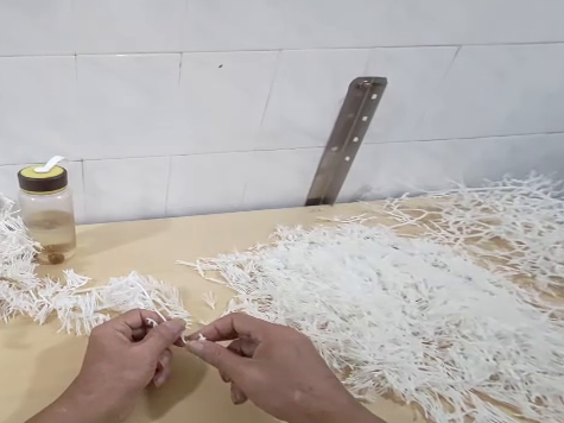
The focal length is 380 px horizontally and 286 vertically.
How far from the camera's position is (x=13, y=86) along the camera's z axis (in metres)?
0.42

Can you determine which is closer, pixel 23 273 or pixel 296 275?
pixel 23 273

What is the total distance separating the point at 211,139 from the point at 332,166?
9.72 inches

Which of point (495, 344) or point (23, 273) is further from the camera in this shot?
point (495, 344)

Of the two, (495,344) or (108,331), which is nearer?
(108,331)

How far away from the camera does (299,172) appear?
78.7cm

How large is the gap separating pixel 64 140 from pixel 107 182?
12.0cm

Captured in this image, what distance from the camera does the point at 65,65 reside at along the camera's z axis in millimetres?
442

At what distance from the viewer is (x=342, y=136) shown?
2.533 feet

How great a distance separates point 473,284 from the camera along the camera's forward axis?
643mm

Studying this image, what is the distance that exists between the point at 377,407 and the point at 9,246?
44.1 cm

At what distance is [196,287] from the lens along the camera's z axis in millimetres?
512

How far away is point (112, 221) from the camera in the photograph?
640mm

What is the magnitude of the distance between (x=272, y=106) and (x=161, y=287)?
42.3 centimetres

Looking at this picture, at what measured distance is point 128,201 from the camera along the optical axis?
62.8 cm

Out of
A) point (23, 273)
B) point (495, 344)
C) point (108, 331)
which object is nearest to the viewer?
point (108, 331)

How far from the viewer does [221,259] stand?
0.58 metres

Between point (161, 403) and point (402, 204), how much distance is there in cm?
68.1

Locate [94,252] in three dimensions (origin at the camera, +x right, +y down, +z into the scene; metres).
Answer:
(-0.268, 0.086, 0.532)

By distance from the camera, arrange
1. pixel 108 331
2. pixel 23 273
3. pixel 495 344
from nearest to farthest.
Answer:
pixel 108 331 → pixel 23 273 → pixel 495 344

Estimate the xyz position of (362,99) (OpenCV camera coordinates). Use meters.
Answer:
(0.112, -0.237, 0.728)

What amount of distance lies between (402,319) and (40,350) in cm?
40.3

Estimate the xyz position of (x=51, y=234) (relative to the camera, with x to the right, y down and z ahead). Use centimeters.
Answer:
(-30.2, 4.4, 46.3)
